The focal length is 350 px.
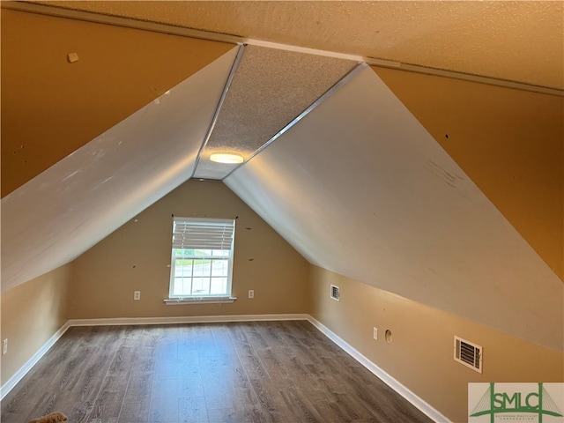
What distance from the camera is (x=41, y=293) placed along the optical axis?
11.8 feet

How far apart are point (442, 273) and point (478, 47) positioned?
4.75ft

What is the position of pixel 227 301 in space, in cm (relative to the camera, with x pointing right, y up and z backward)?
(-82, -137, -530)

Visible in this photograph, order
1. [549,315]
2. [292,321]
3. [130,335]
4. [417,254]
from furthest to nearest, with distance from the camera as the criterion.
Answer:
[292,321] > [130,335] > [417,254] > [549,315]

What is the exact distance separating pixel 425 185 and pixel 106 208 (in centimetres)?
219

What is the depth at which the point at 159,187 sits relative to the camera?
3.60m

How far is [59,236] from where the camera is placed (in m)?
2.25

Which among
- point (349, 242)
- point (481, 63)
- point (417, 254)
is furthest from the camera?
point (349, 242)

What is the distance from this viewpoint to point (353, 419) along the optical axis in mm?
2734

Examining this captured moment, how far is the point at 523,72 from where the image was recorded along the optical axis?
1.17m

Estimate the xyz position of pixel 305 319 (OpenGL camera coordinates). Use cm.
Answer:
(37, -171, -552)

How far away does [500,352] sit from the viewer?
7.55 feet

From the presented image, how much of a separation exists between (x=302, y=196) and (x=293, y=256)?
285cm

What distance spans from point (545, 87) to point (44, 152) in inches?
67.3

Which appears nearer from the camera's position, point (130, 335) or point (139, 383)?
point (139, 383)

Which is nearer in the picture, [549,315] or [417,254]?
[549,315]

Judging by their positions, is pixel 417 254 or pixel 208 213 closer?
pixel 417 254

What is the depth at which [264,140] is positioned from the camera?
2.32m

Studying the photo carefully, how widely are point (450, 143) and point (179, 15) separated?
99cm

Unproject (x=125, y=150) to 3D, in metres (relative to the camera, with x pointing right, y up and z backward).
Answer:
(-0.67, 0.26, -1.49)

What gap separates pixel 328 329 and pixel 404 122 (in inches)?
159

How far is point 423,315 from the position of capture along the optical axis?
2.97 metres

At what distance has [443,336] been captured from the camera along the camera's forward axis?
2.75 metres
